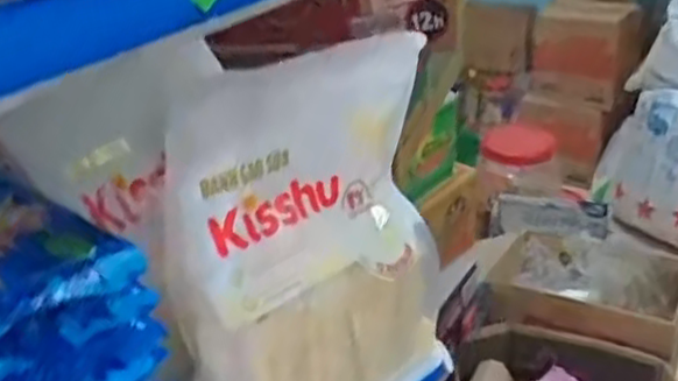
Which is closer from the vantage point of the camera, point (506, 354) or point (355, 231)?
point (355, 231)

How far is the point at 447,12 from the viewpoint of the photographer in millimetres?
893

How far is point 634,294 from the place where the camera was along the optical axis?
5.373 ft

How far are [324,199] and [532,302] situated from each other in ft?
3.32

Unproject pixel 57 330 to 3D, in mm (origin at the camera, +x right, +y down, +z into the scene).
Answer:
(-156, 78, 472)

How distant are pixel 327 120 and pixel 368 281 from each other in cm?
12.0

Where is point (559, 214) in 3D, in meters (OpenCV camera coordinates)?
(0.530, 0.058, 1.975)

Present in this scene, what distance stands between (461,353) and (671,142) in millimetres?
1445

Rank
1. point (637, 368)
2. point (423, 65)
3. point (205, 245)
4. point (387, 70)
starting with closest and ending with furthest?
point (205, 245) < point (387, 70) < point (423, 65) < point (637, 368)

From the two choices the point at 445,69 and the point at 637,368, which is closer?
the point at 445,69

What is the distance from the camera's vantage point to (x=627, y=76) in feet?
8.90

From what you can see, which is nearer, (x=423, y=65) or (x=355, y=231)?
(x=355, y=231)

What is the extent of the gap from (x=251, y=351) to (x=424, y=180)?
2.459ft

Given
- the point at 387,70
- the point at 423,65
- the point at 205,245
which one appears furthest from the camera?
the point at 423,65

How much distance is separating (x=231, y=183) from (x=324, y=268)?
9.0 cm

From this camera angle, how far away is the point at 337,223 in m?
0.60

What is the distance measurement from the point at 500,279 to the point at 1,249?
1217 millimetres

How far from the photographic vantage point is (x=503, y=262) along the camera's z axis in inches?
62.72

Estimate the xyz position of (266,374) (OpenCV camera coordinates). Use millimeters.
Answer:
(-48, 121, 548)

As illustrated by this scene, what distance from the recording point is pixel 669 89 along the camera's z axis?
266.4 centimetres

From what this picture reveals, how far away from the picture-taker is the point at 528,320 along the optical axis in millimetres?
1542

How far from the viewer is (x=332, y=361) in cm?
58.6

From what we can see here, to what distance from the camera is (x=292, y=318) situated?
0.55m
